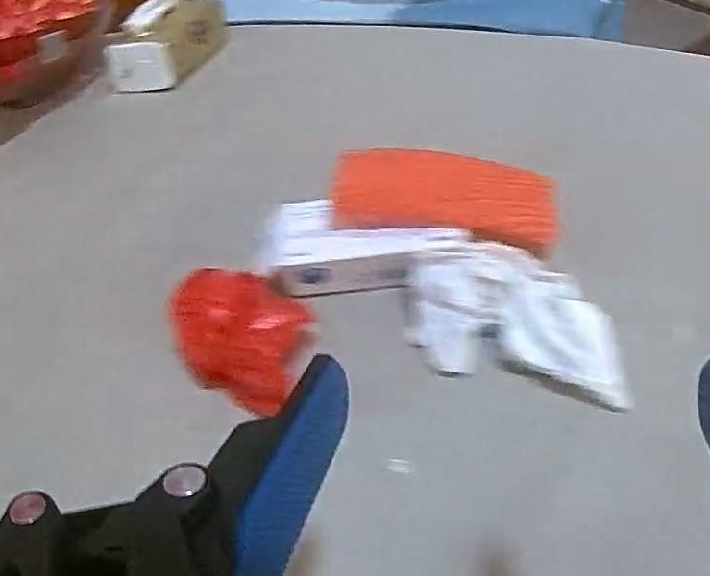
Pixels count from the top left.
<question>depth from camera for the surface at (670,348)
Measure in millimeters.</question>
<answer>279</answer>
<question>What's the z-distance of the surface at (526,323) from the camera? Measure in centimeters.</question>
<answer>28</answer>
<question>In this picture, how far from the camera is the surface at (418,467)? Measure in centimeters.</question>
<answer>26</answer>
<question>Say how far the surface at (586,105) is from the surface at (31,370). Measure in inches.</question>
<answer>18</answer>
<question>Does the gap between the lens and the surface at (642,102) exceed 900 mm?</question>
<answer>No</answer>
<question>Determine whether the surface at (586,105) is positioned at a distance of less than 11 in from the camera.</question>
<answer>No</answer>
